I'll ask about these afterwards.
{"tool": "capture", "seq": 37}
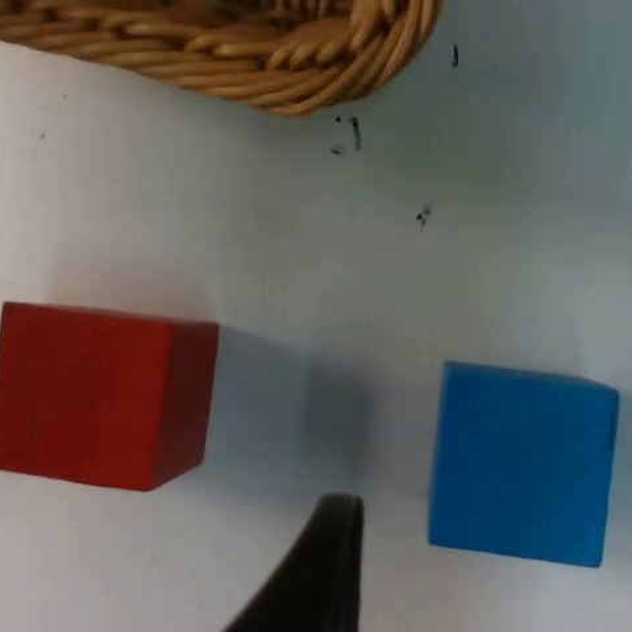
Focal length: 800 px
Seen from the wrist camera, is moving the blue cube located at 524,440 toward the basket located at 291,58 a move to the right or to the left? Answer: left
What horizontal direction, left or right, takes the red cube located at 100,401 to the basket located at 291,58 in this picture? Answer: right
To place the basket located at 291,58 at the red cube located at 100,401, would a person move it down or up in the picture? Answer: down
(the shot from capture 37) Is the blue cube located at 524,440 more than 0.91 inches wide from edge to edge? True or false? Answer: true
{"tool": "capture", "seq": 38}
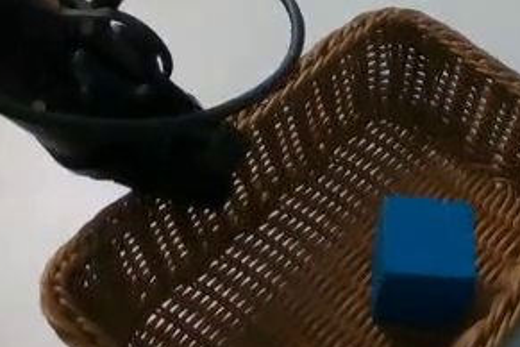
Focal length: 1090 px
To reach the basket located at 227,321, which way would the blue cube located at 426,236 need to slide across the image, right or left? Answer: left
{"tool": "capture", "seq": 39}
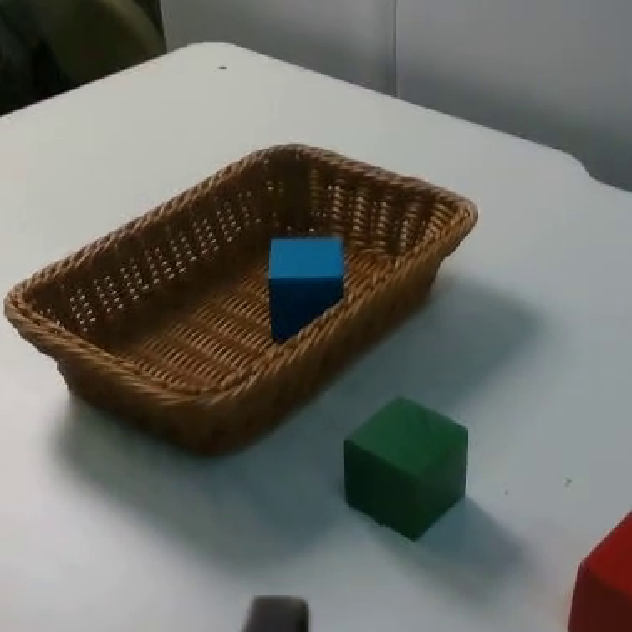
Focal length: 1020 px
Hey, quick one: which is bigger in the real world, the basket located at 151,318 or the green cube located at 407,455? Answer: the basket
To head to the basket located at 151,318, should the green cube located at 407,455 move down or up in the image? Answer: up
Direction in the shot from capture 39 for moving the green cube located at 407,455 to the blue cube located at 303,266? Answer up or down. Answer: up
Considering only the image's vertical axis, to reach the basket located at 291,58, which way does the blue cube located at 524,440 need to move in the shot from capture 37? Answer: up
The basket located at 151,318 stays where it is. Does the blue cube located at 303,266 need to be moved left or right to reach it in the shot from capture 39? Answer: left
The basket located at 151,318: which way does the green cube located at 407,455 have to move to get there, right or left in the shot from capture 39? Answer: left
